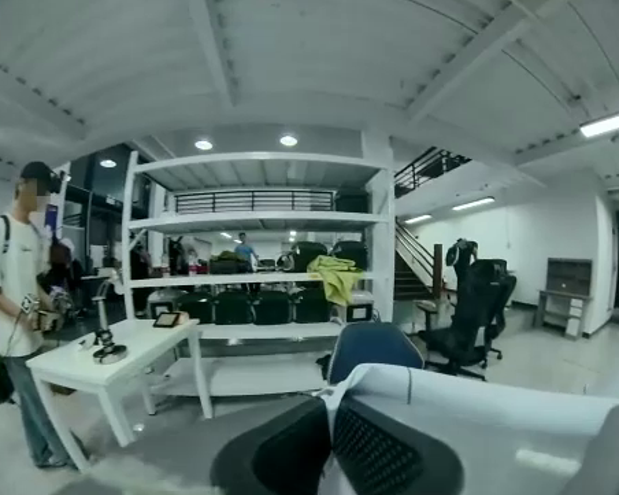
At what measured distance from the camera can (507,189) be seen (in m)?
3.286

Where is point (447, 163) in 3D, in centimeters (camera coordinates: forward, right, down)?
(408.3, 300.8, -200.2)

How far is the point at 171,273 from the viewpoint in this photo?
1743mm

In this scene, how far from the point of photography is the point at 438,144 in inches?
83.48

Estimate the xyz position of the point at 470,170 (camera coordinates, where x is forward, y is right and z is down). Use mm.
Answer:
(3242, 2927, -1568)

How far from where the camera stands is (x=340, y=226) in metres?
1.712

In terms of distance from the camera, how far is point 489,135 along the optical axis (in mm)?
2075

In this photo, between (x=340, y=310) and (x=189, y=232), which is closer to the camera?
(x=340, y=310)

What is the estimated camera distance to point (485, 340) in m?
1.152

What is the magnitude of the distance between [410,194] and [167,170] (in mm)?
5326

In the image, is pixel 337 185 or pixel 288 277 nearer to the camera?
pixel 288 277

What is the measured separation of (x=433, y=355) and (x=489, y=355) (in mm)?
818

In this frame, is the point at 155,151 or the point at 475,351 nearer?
the point at 475,351

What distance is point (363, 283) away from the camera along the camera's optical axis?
6.196ft

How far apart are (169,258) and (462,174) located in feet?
15.733

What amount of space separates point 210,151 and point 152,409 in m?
7.000

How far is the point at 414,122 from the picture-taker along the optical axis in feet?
6.566

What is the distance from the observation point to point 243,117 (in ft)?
6.428

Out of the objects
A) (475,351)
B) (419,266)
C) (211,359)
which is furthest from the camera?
(419,266)

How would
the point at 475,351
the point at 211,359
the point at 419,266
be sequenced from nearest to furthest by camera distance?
the point at 475,351
the point at 211,359
the point at 419,266

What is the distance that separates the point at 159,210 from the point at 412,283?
7.831 metres

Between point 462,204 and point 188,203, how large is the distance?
828.7 centimetres

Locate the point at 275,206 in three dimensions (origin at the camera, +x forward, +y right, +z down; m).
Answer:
(7.181, -1.145, -1.421)
